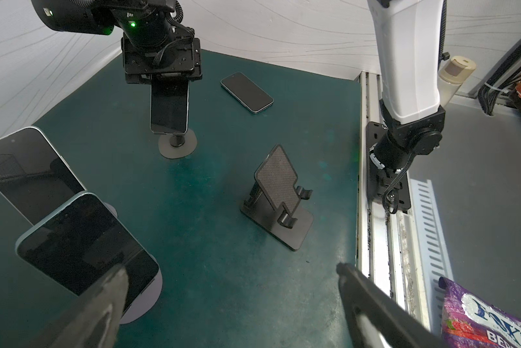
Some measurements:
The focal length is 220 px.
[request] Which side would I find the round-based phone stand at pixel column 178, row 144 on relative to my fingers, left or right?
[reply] Pretty sure it's left.
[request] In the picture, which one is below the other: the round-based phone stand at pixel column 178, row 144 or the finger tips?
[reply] The finger tips appear below the round-based phone stand at pixel column 178, row 144 in the picture.
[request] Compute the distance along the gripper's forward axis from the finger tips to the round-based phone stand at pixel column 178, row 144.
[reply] 36.2 centimeters along the approach axis.
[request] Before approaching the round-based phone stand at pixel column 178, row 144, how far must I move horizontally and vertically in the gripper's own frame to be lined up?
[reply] It's 11.7 centimeters left and 10.6 centimeters down.
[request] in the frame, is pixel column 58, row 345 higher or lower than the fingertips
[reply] Pixel column 58, row 345 is lower in the frame.
